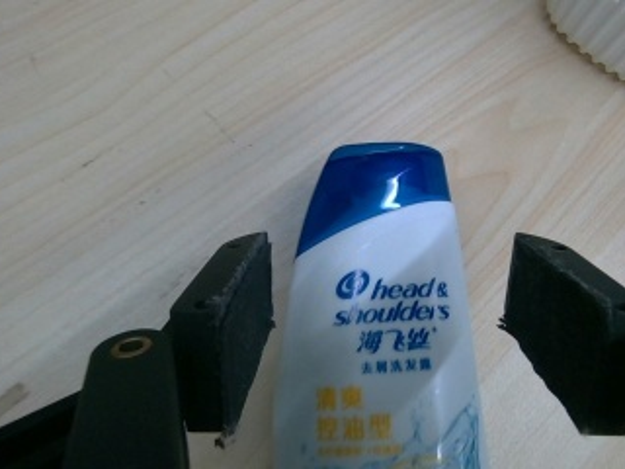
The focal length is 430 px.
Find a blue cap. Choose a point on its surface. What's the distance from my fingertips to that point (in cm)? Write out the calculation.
Where the fingertips would meet: at (389, 262), depth ≈ 11.4 cm
Blue cap: at (379, 178), depth ≈ 13.3 cm
Forward = object depth - fingertip depth = 13.3 - 11.4 = 1.9 cm
Right of the fingertips ≈ -0.1 cm
Down from the fingertips ≈ -2.5 cm
Distance = √(forward² + right² + down²) = √(1.9² + (-0.1)² + (-2.5)²) = 3.1 cm
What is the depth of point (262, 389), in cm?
14.2
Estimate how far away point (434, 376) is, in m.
0.111
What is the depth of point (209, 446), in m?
0.135
